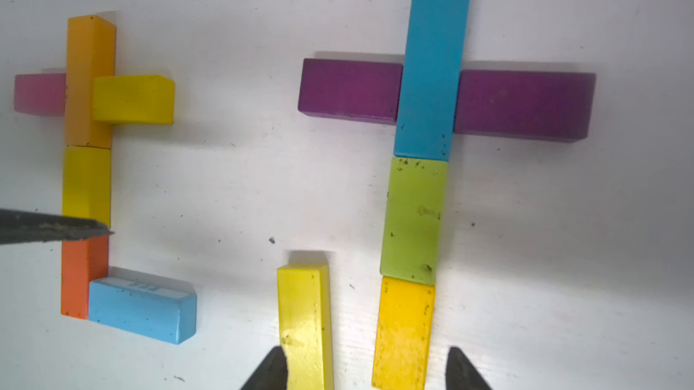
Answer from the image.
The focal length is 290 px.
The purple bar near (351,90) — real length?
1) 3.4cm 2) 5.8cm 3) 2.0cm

2

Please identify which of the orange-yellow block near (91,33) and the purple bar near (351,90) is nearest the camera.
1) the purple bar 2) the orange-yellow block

1

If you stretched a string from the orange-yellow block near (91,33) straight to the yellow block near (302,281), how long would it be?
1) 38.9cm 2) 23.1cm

2

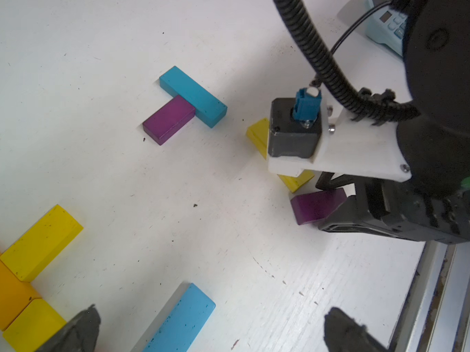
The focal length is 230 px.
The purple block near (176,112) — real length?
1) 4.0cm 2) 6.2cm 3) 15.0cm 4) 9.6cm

2

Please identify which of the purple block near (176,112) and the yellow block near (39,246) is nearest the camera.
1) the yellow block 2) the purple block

1

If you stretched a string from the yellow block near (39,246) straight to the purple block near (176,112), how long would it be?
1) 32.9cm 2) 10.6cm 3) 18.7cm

3

